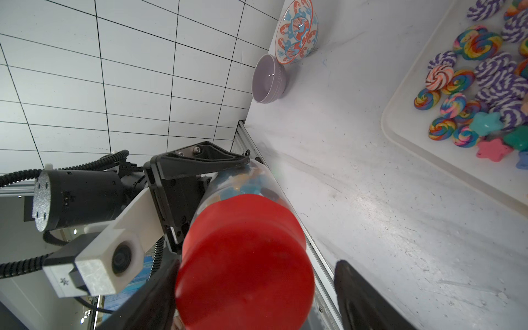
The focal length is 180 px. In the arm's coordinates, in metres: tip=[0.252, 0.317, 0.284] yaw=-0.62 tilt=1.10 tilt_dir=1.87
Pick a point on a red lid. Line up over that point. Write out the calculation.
Red lid: pixel (245, 257)
Spot straight below the gripper: (257, 270)
Offset right in the picture: about 0.015 m (measured in the arm's xy plane; from this camera angle, the point appears left of the landing spot)
Offset up in the picture: about 0.013 m
Picture right, in the arm's axes = (cos(yaw), sin(yaw)) = (cos(-0.62), sin(-0.62)) = (0.814, -0.581)
Picture up, in the arm's axes = (-sin(yaw), cos(yaw)) = (0.581, 0.814)
Move = offset right * picture right + offset up * picture up = 0.015 * (0.814, -0.581) + 0.013 * (0.581, 0.814) = (0.020, 0.002) m
Goal = tip + move = (0.252, 0.317) + (0.020, 0.002) = (0.272, 0.319) m
Distance to move = sqrt(0.020^2 + 0.002^2) = 0.02010 m
Already lined up (within 0.02 m)? 0.02010 >= 0.02, so no
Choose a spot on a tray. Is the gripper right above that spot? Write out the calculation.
Tray: pixel (389, 125)
Spot straight below the gripper: (257, 270)
Offset right in the picture: about -0.038 m (measured in the arm's xy plane; from this camera angle, the point appears right of the landing spot)
Offset up in the picture: about 0.129 m
Picture right, in the arm's axes = (cos(yaw), sin(yaw)) = (cos(-0.62), sin(-0.62)) = (0.814, -0.581)
Picture up, in the arm's axes = (-sin(yaw), cos(yaw)) = (0.581, 0.814)
Move = offset right * picture right + offset up * picture up = -0.038 * (0.814, -0.581) + 0.129 * (0.581, 0.814) = (0.044, 0.127) m
Goal = tip + move = (0.252, 0.317) + (0.044, 0.127) = (0.296, 0.444) m
Distance to move = sqrt(0.044^2 + 0.127^2) = 0.134 m
Lined up (within 0.02 m)? 0.134 >= 0.02, so no
